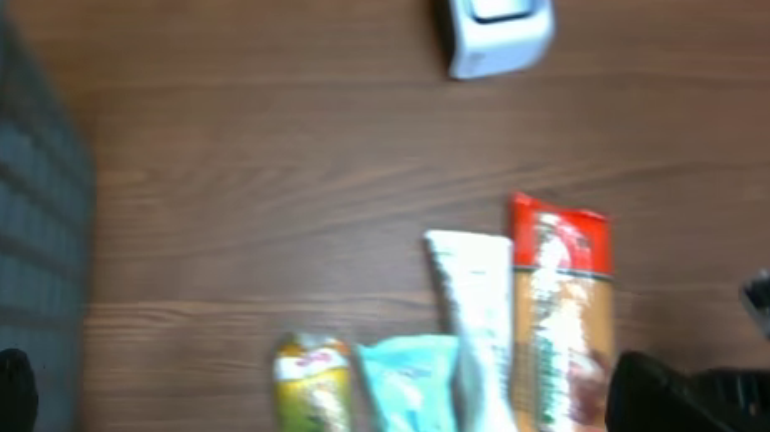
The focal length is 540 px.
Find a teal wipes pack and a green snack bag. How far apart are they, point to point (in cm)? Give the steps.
Teal wipes pack: pixel (408, 364), depth: about 44.3 cm
Green snack bag: pixel (313, 372), depth: about 42.2 cm
Gap across the image: about 7.8 cm
Depth gap = 44.3 - 42.2 = 2.1 cm
Distance = sqrt(gap across the image^2 + depth gap^2) = sqrt(7.8^2 + 2.1^2) = 8.1 cm
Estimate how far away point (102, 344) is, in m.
0.463
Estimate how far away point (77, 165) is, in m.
0.432
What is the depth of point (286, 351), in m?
0.436
